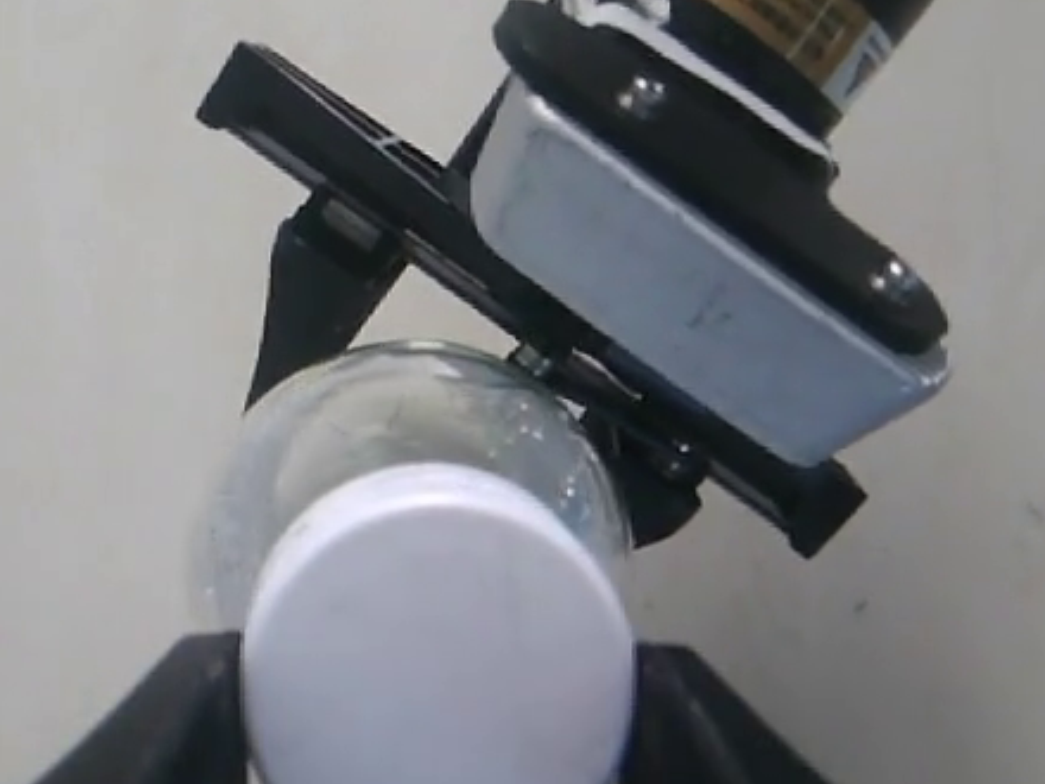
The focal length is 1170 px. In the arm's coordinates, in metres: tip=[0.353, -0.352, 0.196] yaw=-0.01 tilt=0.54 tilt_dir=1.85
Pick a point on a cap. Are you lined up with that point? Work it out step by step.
Cap: at (440, 678)
Going straight down, the gripper lands at: (568, 642)
Offset right in the image ≈ 0.001 m
Offset up in the image ≈ 0.006 m (measured in the arm's xy plane; from this camera angle, the point appears below the landing spot)
Image right, in the arm's axes = (cos(yaw), sin(yaw)) = (cos(-0.01), sin(-0.01)) = (1.000, -0.010)
Image up, in the arm's axes = (-sin(yaw), cos(yaw)) = (0.010, 1.000)
Move = offset right * image right + offset up * image up = 0.001 * (1.000, -0.010) + 0.006 * (0.010, 1.000) = (0.001, 0.006) m
Goal = tip + move = (0.353, -0.352) + (0.001, 0.006) = (0.354, -0.346) m
Distance to move = sqrt(0.001^2 + 0.006^2) = 0.006 m
Lined up (within 0.02 m)? 0.006 < 0.02, so yes
